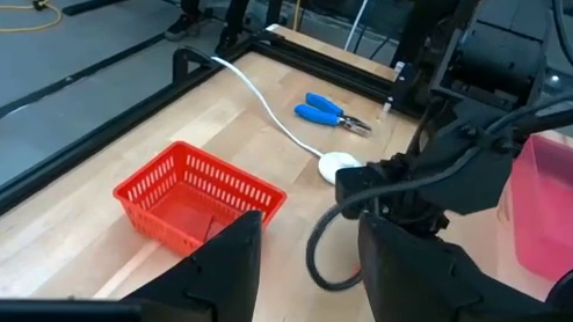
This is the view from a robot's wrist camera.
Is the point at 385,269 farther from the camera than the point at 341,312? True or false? false
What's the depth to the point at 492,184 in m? 0.276 metres
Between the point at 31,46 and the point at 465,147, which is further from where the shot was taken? the point at 31,46
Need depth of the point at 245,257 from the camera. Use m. 0.077 metres
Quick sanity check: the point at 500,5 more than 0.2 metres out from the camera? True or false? true
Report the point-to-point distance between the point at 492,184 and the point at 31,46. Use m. 2.796 metres
